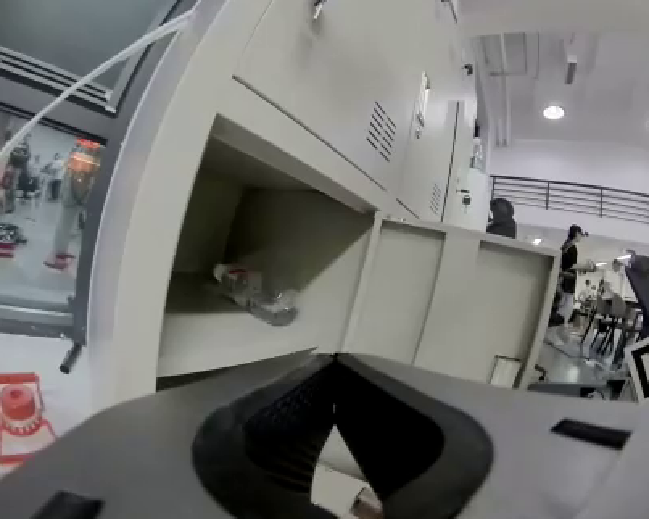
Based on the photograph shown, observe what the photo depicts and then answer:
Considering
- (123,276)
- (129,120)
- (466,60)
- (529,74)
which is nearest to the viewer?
(123,276)

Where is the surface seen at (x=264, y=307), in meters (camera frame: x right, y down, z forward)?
(-0.090, 0.073, 0.366)

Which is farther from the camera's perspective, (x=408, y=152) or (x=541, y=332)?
(x=408, y=152)

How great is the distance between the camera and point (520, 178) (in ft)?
16.50

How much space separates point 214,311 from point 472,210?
91.5 cm

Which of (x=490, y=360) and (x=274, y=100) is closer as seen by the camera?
(x=274, y=100)

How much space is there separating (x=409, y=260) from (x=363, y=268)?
0.07 meters

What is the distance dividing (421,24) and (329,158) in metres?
0.41

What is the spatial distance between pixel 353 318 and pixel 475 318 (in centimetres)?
16.8

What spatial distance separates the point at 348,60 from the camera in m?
0.21

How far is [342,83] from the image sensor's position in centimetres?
21.6

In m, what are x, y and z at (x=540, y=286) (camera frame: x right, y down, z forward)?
(0.280, 0.042, 0.255)

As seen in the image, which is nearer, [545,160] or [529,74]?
[529,74]

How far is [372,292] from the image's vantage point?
0.35m

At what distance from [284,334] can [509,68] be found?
5905 mm

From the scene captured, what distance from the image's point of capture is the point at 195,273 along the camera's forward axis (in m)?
0.54

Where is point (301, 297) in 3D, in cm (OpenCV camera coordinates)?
(-3.8, 6.5, 41.5)

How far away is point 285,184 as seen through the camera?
0.44 meters

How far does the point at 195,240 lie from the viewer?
52.6cm

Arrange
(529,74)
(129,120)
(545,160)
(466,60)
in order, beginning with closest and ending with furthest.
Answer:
(129,120) < (466,60) < (529,74) < (545,160)

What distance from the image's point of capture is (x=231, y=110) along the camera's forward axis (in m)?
0.14

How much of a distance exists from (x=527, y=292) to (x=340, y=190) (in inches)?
10.92

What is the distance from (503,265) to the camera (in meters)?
0.28
